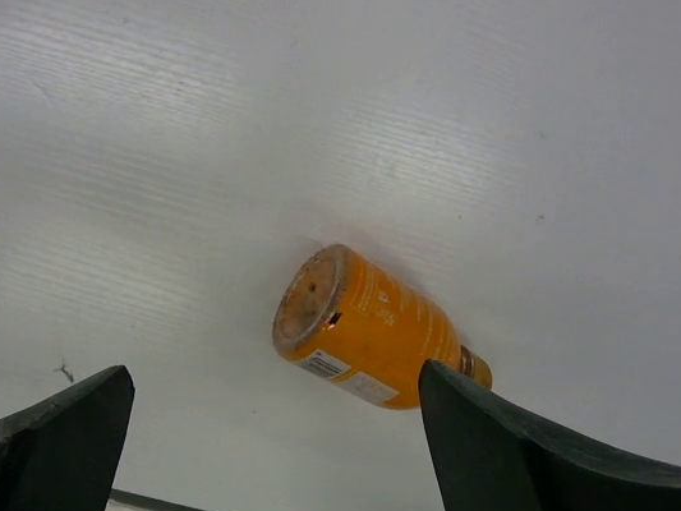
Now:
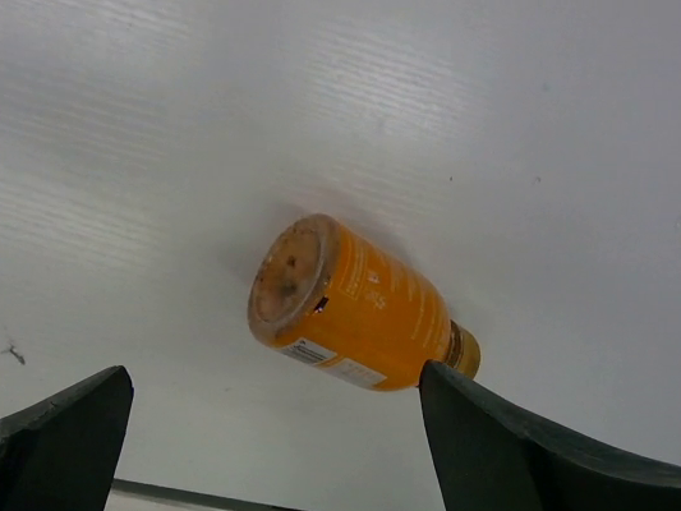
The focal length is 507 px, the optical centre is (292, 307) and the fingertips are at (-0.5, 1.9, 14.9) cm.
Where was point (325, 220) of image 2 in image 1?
[340, 248]
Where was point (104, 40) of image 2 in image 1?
[157, 103]
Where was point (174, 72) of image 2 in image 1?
[213, 128]
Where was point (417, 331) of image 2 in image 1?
[425, 348]
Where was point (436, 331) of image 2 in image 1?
[444, 350]
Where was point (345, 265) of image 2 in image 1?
[357, 284]
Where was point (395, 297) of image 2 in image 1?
[404, 315]
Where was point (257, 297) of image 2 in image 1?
[281, 319]
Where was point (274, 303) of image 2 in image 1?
[295, 324]
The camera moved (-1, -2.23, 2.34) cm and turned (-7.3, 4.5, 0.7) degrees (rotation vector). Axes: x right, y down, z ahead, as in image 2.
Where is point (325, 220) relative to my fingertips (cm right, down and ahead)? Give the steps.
In image 1: (340, 248)
Lens distortion: small
Corrected for the turn = (340, 248) rotated by (7.3, -4.5, -0.7) degrees = (300, 181)
Parallax in y = 181 − 220 = -39 px
Pixels from centre = 181 − 307 = -126 px
Depth = (focal length × move down − pixels from centre × move ahead) ÷ parallax = (507 × (-2.23) − (-126) × 2.34) ÷ (-39) = (-1130.61 − (-294.84)) ÷ (-39) = -835.77 ÷ (-39) = 21.4 cm
Right of the camera = (x − centre x) × depth ÷ focal length = (325 − 292) × 21.4 ÷ 507 = 1.4 cm
Down from the camera = (y − centre y) × depth ÷ focal length = (220 − 307) × 21.4 ÷ 507 = -3.7 cm
Offset = (right, down, depth) − fingertips = (1.4, -3.7, 21.4) − (-0.5, 1.9, 14.9) = (1.9, -5.6, 6.5) cm
Would closing now pinch that exact spot? no
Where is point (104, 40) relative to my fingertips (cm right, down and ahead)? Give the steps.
In image 1: (157, 103)
Lens distortion: small
Corrected for the turn = (157, 103) rotated by (7.3, -4.5, -0.7) degrees = (100, 19)
Parallax in y = 19 − 40 = -21 px
Pixels from centre = 19 − 307 = -288 px
Depth = (focal length × move down − pixels from centre × move ahead) ÷ parallax = (507 × (-2.23) − (-288) × 2.34) ÷ (-21) = (-1130.61 − (-673.92)) ÷ (-21) = -456.69 ÷ (-21) = 21.7 cm
Right of the camera ≈ -8.2 cm
Down from the camera ≈ -11.6 cm
Offset = (right, down, depth) − fingertips = (-8.2, -11.6, 21.7) − (-0.5, 1.9, 14.9) = (-7.7, -13.5, 6.8) cm
Would closing now pinch that exact spot? no
